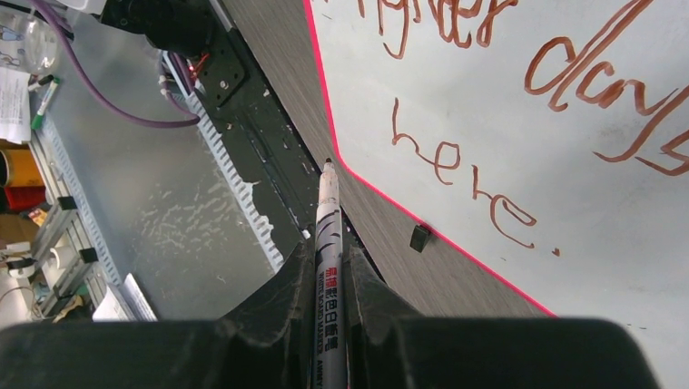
distance from camera to point 392,2 = 20.9 centimetres
point 579,307 observed depth = 27.7 centimetres
sensor-to-point 465,37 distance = 19.2 centimetres
point 510,27 camera depth = 17.2 centimetres
